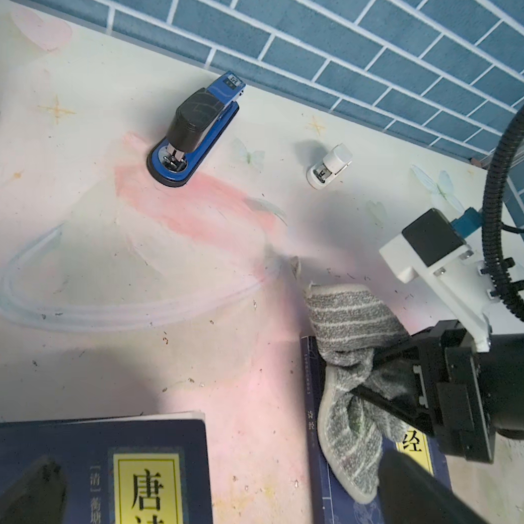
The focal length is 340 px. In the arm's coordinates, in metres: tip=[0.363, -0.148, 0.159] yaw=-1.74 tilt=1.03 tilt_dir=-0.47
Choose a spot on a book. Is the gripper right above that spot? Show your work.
Book: at (99, 482)
Spot straight below the gripper: (149, 460)
Error right in the picture ~ -0.019 m
Error up in the picture ~ -0.007 m
Picture right, in the arm's axes = (cos(yaw), sin(yaw)) = (cos(-1.74), sin(-1.74)) = (-0.168, -0.986)
Picture up, in the arm's axes = (-sin(yaw), cos(yaw)) = (0.986, -0.168)
Move = error right * picture right + error up * picture up = -0.019 * (-0.168, -0.986) + (-0.007) * (0.986, -0.168) = (-0.004, 0.020) m
Goal = tip + move = (0.363, -0.148) + (-0.004, 0.020) = (0.359, -0.128) m
Length of the move = sqrt((-0.004)**2 + 0.020**2) = 0.02040 m
Lined up (within 0.02 m)? 0.02040 >= 0.02, so no
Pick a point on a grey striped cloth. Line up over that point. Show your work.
Grey striped cloth: at (354, 323)
Spot straight below the gripper: (149, 460)
Error right in the picture ~ 0.154 m
Error up in the picture ~ 0.086 m
Picture right, in the arm's axes = (cos(yaw), sin(yaw)) = (cos(-1.74), sin(-1.74)) = (-0.168, -0.986)
Picture up, in the arm's axes = (-sin(yaw), cos(yaw)) = (0.986, -0.168)
Move = error right * picture right + error up * picture up = 0.154 * (-0.168, -0.986) + 0.086 * (0.986, -0.168) = (0.059, -0.166) m
Goal = tip + move = (0.363, -0.148) + (0.059, -0.166) = (0.422, -0.314) m
Length of the move = sqrt(0.059**2 + (-0.166)**2) = 0.176 m
Lined up before moving (within 0.02 m)? 0.176 >= 0.02, so no
